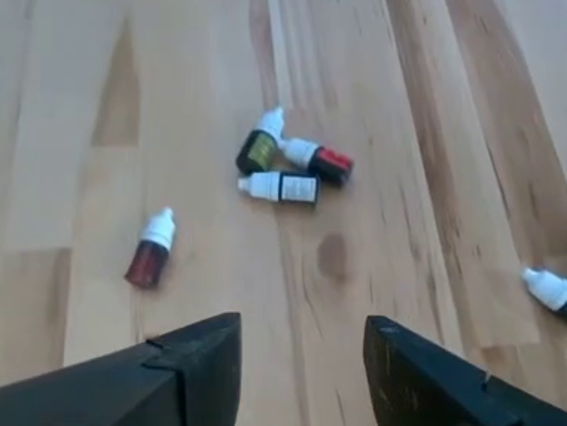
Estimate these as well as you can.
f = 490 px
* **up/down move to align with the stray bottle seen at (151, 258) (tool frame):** Down: 0.041 metres.
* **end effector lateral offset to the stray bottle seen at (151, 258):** Left: 0.074 metres.
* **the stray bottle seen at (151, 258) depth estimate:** 0.267 metres.
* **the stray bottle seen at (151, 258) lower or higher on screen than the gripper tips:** Higher.
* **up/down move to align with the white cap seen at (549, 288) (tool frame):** Down: 0.053 metres.
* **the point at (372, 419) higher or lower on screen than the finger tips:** Lower.
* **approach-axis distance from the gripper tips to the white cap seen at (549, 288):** 0.140 metres.
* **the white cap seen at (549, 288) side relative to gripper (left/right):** Right.
